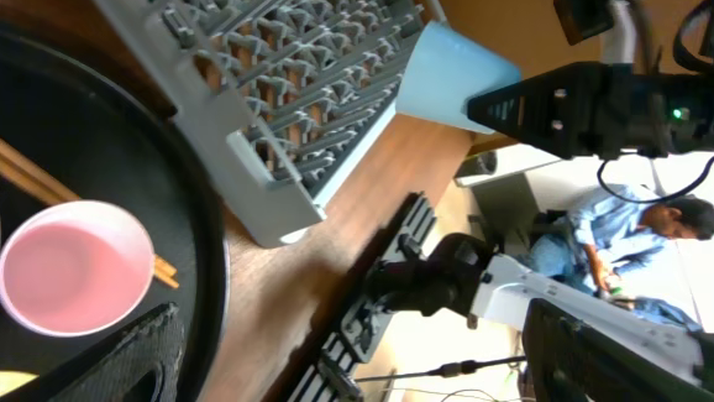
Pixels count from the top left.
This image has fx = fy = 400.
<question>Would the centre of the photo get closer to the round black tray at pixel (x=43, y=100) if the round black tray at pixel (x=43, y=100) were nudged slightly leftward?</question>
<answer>no</answer>
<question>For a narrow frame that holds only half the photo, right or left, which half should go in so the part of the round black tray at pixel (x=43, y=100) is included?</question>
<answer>left</answer>
